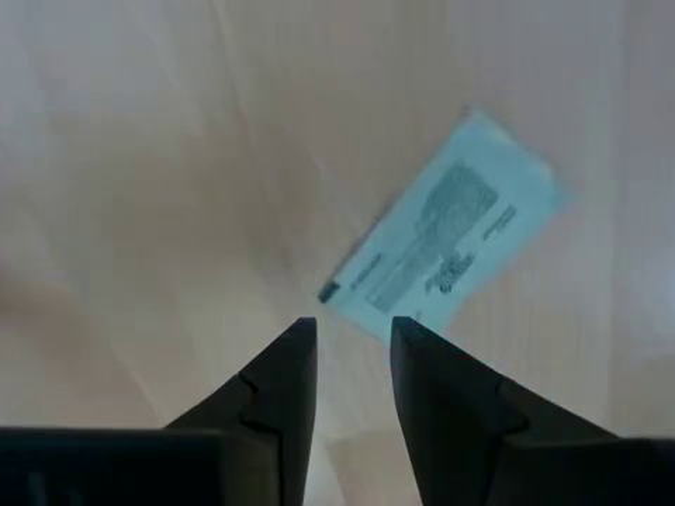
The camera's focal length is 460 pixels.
[request] I'd like the distance from the camera to the spot at pixel (146, 307). (in cm) Number only.
[reply] 12.3
[request] Let me check the distance from the loose sachet at (447, 231) to the spot at pixel (589, 141). (in cm) Number only.
[reply] 4.1
[request] How distant is the spot at pixel (326, 245) from the spot at pixel (218, 79)? (in cm) Number only.
[reply] 4.9
